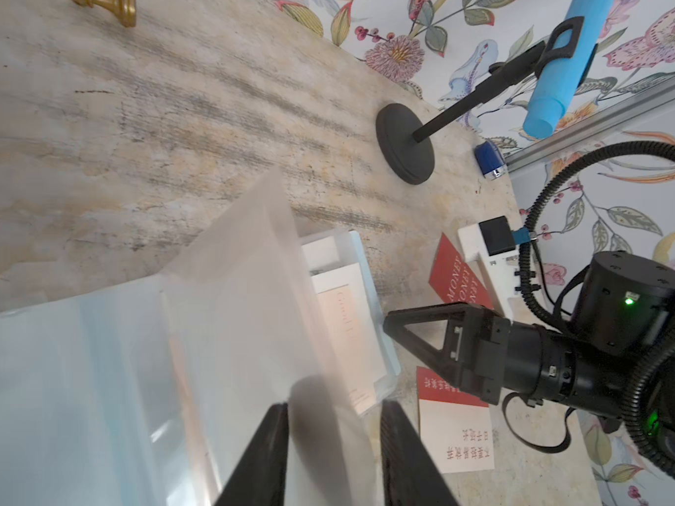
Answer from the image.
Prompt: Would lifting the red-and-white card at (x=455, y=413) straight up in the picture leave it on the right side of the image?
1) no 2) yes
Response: 2

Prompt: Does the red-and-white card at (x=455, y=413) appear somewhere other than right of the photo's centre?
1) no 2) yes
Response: 1

